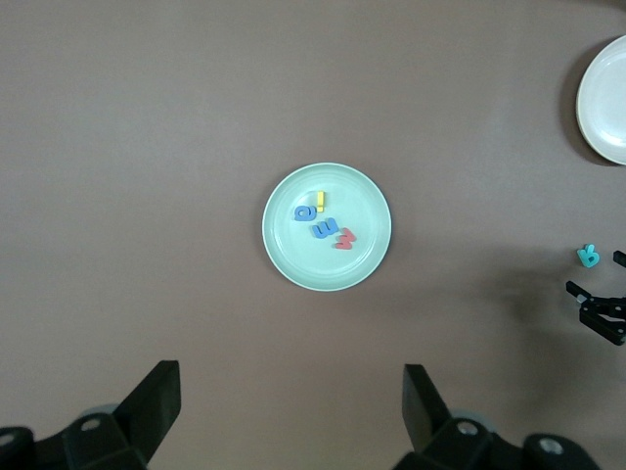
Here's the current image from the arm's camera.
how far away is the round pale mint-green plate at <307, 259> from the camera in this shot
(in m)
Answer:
0.613
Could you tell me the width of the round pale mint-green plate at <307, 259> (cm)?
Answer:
19.9
